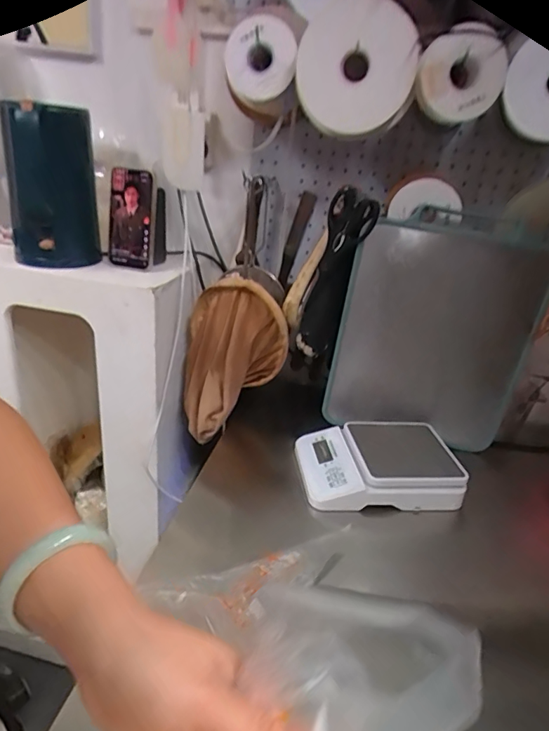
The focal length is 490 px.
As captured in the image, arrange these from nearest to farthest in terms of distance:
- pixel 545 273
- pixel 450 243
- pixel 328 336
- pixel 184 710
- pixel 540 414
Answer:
1. pixel 184 710
2. pixel 545 273
3. pixel 450 243
4. pixel 328 336
5. pixel 540 414

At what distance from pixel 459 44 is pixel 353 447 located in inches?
22.14

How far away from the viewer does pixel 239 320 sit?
849mm

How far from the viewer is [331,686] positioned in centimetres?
22.0

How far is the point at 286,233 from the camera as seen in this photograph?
952mm

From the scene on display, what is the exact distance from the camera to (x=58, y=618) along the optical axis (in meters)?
0.243

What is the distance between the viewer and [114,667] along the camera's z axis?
215mm

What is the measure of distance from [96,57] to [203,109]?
0.241m

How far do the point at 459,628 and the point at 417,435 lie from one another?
0.593m

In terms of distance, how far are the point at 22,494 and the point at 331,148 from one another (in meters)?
0.812

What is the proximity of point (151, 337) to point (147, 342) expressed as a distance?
0.043ft

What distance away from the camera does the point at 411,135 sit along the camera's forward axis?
89.2cm

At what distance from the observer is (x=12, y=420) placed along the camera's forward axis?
337 millimetres

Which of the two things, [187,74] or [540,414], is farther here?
[540,414]

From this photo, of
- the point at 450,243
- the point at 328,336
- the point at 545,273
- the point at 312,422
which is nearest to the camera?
the point at 545,273

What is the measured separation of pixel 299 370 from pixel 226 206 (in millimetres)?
360

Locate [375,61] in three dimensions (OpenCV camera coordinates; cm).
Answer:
(13.4, -40.3, 65.0)

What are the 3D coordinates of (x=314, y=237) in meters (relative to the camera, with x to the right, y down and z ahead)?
(0.076, -0.243, 0.930)

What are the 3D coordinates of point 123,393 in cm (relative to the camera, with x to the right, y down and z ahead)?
(-26.5, 5.0, 86.0)

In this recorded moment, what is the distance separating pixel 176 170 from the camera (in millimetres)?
809

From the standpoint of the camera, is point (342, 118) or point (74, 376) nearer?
point (342, 118)

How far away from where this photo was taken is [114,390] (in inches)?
33.97

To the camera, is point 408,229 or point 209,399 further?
point 209,399
